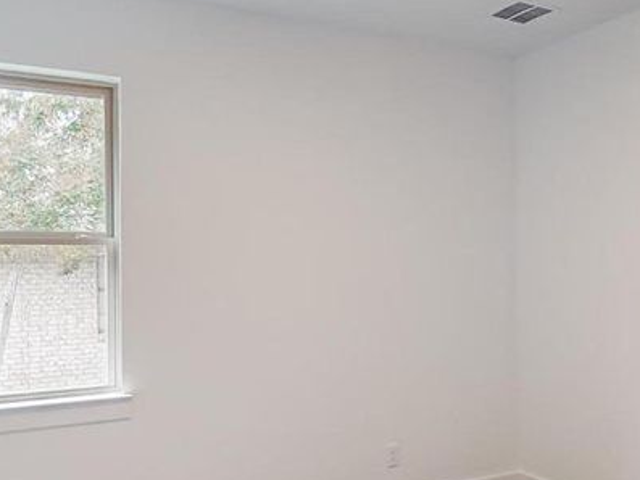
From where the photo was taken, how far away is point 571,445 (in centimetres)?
342

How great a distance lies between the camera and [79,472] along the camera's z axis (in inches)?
110

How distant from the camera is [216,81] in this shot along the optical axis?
10.2ft

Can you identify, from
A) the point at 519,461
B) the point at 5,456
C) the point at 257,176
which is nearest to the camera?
the point at 5,456

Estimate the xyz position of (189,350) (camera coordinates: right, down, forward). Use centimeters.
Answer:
(-58, 50, 302)

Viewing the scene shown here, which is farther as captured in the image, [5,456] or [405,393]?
[405,393]

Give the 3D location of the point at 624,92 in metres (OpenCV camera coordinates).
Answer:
(1.51, -0.72, 3.17)

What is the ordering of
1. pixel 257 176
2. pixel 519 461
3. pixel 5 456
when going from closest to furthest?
pixel 5 456 → pixel 257 176 → pixel 519 461

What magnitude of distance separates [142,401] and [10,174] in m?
1.09

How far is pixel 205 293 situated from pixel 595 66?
2.26m

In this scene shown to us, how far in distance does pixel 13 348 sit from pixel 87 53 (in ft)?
4.12

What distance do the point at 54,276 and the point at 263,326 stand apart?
0.93 meters

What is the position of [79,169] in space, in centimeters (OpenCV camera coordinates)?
(-101, -29, 293)

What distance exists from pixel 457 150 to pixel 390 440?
1632 millimetres

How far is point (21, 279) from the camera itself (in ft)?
9.23

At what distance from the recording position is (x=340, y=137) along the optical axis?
3.38 m

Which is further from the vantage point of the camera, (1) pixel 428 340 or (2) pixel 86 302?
(1) pixel 428 340

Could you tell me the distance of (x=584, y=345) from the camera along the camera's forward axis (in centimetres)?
338

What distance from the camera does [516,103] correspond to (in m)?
3.85

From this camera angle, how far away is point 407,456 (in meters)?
3.48

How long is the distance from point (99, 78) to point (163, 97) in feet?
0.88

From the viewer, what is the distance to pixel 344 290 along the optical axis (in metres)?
3.37
